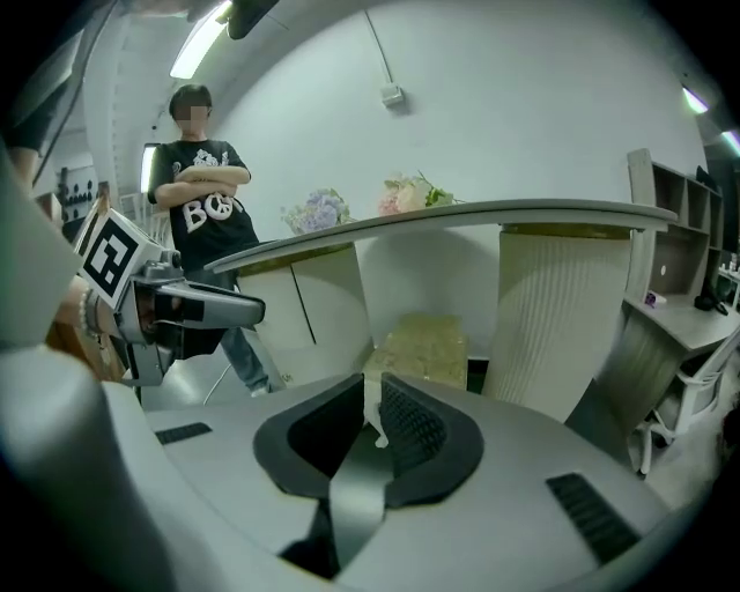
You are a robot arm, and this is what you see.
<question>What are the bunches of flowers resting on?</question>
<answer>The bunches of flowers are on the table with the curved-looking top.</answer>
<question>Find the distance between the spot near x=430, y=343 and the camera. (in centimetres)</question>
<answer>48.6 cm</answer>
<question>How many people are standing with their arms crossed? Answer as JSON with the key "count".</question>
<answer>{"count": 1}</answer>
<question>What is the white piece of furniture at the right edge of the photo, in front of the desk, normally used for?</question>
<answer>It is a chair, normally used for sitting on.</answer>
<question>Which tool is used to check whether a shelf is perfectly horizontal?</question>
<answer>A spirit level</answer>
<question>the depth at the surface at x=387, y=323? (in centimetres)</question>
<answer>96.1 cm</answer>
